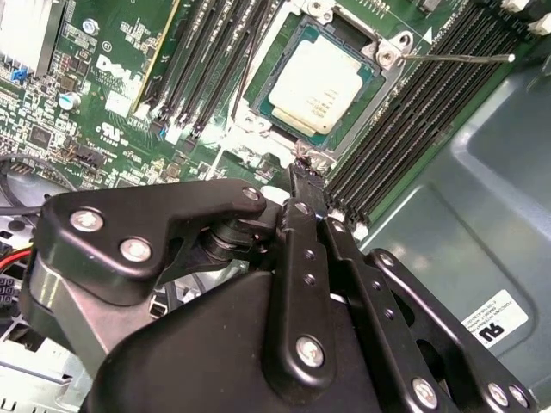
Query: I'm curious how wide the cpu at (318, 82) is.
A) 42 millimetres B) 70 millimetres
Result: A)
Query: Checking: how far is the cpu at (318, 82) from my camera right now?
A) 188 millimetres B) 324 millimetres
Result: A)
